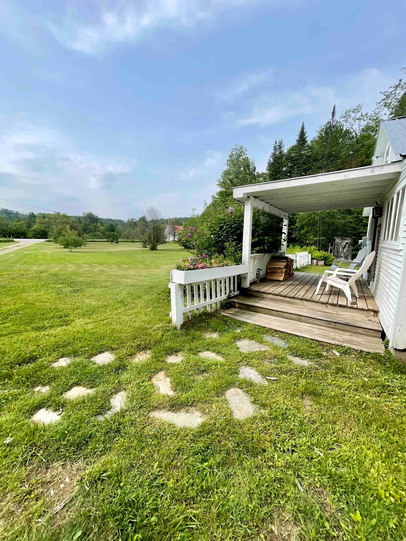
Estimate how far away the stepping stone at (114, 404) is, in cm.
181.8
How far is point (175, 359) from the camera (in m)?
2.564
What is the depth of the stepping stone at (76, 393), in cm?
193.4
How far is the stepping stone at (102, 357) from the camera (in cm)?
251.6
